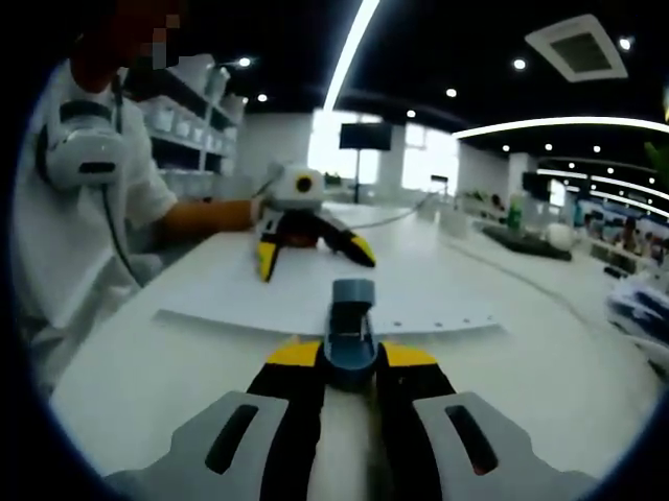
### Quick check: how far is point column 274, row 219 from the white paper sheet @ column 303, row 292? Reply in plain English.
About 4.9 inches.

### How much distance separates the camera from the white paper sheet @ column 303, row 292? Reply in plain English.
Somewhere near 8.1 inches.

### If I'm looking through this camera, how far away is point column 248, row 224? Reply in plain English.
15.9 inches.

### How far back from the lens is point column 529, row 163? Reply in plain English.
Roughly 142.1 inches from the viewpoint.

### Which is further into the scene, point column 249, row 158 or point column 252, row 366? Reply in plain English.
My answer is point column 249, row 158.

